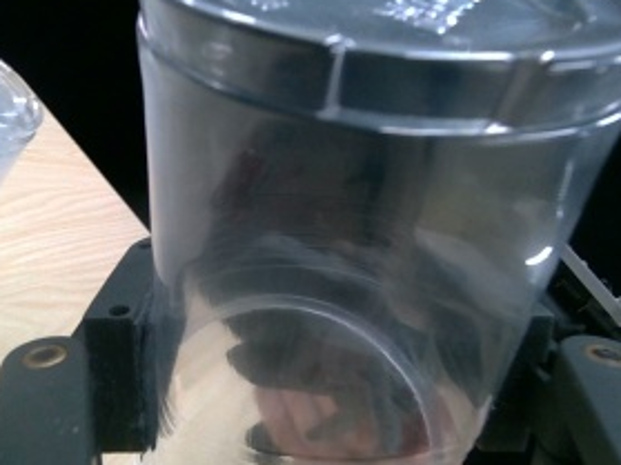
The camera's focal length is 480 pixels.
**Question:** Tell me how far into the scene pixel (54, 23) sits, measured from the camera. (in cm) Answer in JSON.
**Answer:** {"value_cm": 118.7}

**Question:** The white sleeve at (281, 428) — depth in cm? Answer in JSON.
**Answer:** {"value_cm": null}

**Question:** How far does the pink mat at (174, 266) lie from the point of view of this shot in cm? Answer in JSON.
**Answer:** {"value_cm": null}

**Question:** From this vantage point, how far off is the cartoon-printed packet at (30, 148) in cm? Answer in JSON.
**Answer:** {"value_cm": null}

**Question:** cup visible? Answer in JSON.
**Answer:** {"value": true}

